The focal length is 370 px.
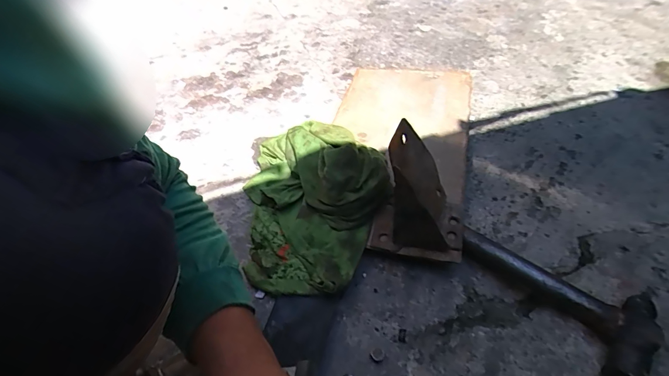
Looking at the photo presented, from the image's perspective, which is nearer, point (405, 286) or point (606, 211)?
point (405, 286)

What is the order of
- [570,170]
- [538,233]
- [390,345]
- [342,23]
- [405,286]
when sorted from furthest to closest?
[342,23], [570,170], [538,233], [405,286], [390,345]

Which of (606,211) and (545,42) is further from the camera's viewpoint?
(545,42)

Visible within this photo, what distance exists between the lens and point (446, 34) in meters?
1.093

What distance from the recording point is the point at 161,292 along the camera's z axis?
0.177 m

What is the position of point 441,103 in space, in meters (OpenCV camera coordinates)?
(0.225, -0.178, 0.783)

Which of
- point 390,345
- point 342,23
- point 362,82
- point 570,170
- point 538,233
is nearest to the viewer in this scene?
point 390,345

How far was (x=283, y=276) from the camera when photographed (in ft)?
1.720

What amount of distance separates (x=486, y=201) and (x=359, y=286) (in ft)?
0.939

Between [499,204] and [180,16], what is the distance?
101.2 centimetres

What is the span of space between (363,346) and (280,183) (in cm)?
29.5

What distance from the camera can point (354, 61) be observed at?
0.946 meters

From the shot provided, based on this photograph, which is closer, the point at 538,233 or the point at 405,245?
the point at 405,245

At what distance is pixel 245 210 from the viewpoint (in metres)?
0.618

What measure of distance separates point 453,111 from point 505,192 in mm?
197

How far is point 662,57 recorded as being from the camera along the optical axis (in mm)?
1091

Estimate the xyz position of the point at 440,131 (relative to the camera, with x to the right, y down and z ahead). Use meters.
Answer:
(0.206, -0.110, 0.722)

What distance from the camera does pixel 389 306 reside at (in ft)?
1.696

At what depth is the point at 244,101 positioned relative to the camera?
2.679 ft

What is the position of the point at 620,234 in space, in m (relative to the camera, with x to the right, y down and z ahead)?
(0.466, 0.076, 0.607)

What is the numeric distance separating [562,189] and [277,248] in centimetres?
53.1

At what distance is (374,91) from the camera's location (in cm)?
85.0

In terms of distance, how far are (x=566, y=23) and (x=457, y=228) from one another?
41.59 inches
